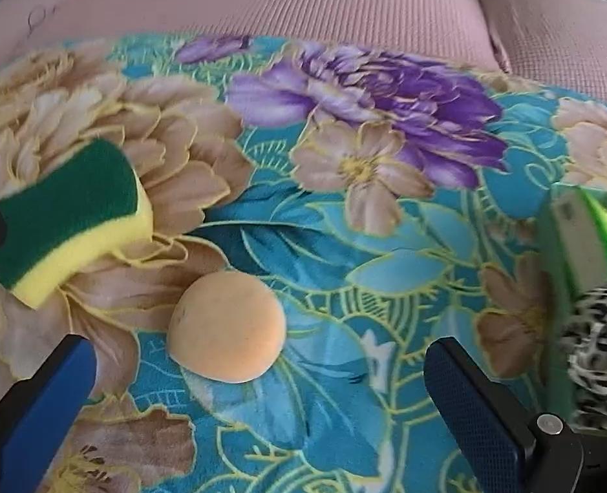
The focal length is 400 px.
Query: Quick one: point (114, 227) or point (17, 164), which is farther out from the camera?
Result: point (17, 164)
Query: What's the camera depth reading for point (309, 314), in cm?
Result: 17.8 cm
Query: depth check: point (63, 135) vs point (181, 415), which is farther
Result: point (63, 135)
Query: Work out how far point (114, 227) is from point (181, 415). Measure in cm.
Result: 9.8 cm
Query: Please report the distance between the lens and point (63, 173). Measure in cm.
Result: 19.8 cm
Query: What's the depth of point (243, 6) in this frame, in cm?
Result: 39.4 cm
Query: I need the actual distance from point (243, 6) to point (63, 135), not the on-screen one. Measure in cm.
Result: 26.1 cm
